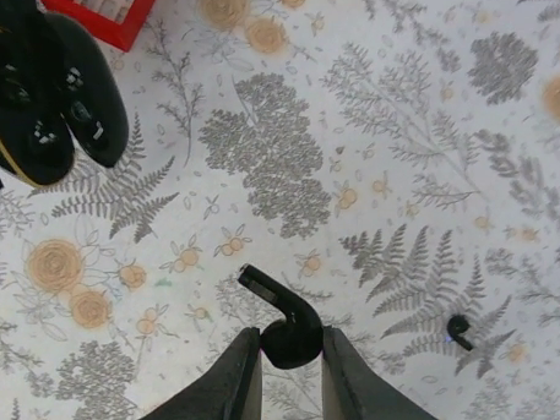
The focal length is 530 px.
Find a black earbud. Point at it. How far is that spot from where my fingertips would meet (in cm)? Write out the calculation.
Where the fingertips would meet: pixel (291, 339), depth ≈ 14.9 cm
Black earbud: pixel (291, 338), depth ≈ 15.0 cm
Forward = object depth − fingertip depth = 15.0 − 14.9 = 0.1 cm
Right of the fingertips ≈ 0.0 cm
Down from the fingertips ≈ 0.0 cm
Total distance = √(forward² + right² + down²) = √(0.1² + 0.0² + 0.0²) = 0.1 cm
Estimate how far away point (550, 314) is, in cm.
42.8
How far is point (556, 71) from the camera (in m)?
0.437
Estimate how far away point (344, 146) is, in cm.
41.6
